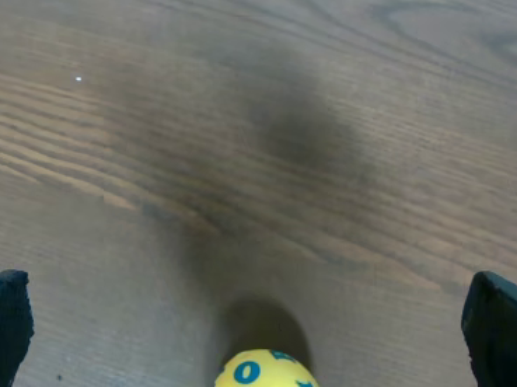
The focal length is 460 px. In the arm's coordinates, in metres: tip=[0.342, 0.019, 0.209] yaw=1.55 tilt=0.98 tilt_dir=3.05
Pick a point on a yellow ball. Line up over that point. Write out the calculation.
Yellow ball: pixel (271, 366)
Where the gripper would land: (206, 361)
Gap right in the picture ≈ 0.033 m
Gap up in the picture ≈ -0.005 m
Picture right, in the arm's axes = (cos(yaw), sin(yaw)) = (cos(1.55), sin(1.55)) = (0.021, 1.000)
Picture up, in the arm's axes = (-sin(yaw), cos(yaw)) = (-1.000, 0.021)
Move = gap right × picture right + gap up × picture up = 0.033 × (0.021, 1.000) + (-0.005) × (-1.000, 0.021) = (0.006, 0.033) m
Goal = tip + move = (0.342, 0.019) + (0.006, 0.033) = (0.348, 0.052) m
Length of the move = √(0.006² + 0.033²) = 0.034 m
Lined up to begin with (within 0.02 m)? 0.034 ≥ 0.02, so no
